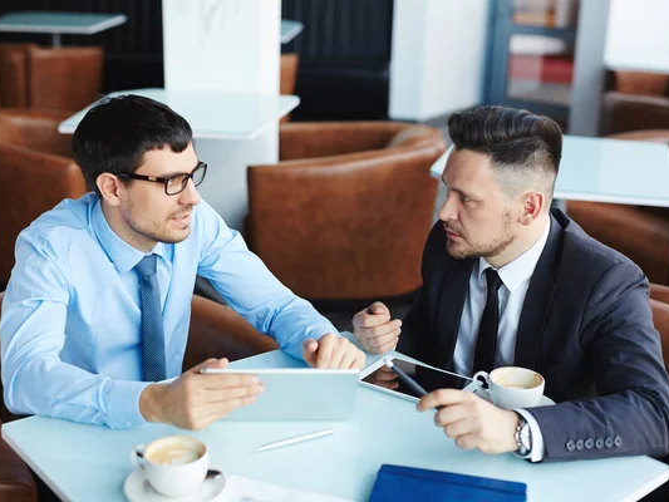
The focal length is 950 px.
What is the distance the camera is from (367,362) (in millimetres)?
2082

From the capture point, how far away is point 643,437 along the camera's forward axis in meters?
1.75

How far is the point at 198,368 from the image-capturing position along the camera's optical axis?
67.1 inches

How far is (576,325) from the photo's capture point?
2.03 m

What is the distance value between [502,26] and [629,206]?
16.7 feet

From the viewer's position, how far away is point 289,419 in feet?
5.91

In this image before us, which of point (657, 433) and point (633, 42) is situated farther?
point (633, 42)

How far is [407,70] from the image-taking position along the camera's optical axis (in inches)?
325

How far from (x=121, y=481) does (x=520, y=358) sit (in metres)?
0.96

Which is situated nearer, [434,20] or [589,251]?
[589,251]

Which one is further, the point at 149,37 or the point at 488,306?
the point at 149,37

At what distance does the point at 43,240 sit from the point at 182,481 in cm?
85

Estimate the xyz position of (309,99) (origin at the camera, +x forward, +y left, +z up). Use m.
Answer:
(7.45, 0.20, 1.19)

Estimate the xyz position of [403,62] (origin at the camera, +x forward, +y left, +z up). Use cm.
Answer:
(825, -60, 164)

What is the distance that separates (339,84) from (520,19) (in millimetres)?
2474

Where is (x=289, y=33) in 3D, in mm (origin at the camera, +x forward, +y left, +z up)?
(6710, 319, 1539)

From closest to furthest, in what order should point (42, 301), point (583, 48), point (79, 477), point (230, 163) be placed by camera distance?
point (79, 477), point (42, 301), point (230, 163), point (583, 48)

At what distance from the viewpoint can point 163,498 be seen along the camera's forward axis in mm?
1481

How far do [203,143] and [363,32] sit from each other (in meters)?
4.04

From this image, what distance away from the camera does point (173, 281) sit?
2321 mm

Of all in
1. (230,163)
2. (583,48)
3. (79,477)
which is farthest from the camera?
(583,48)

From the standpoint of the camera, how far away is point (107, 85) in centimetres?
741

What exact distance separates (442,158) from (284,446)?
2.34m
